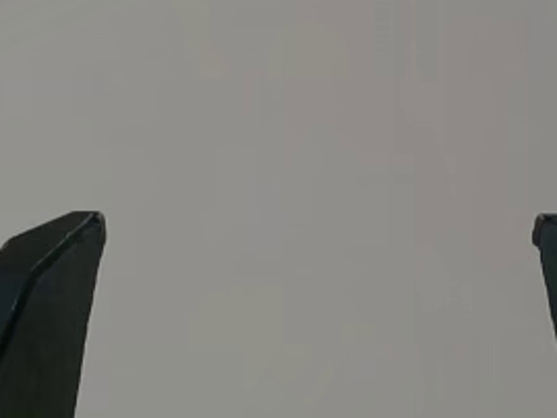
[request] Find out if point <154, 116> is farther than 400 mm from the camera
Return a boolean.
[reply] false
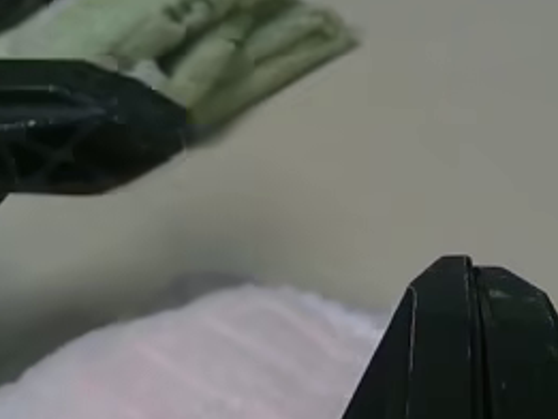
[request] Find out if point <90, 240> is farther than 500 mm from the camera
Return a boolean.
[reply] false
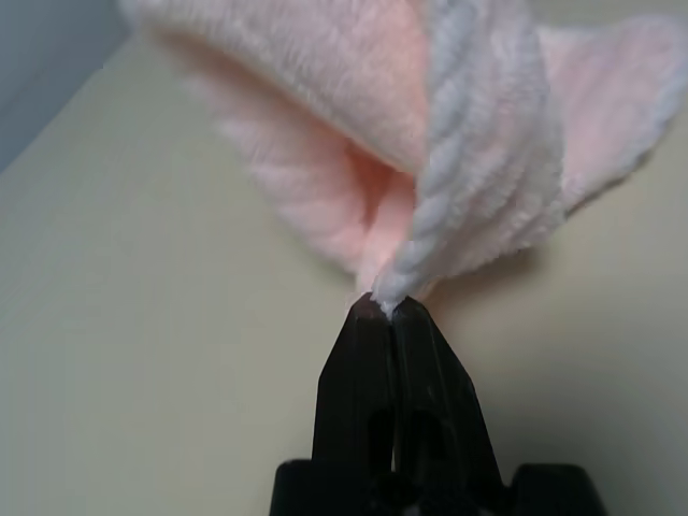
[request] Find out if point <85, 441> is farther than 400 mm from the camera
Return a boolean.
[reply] false
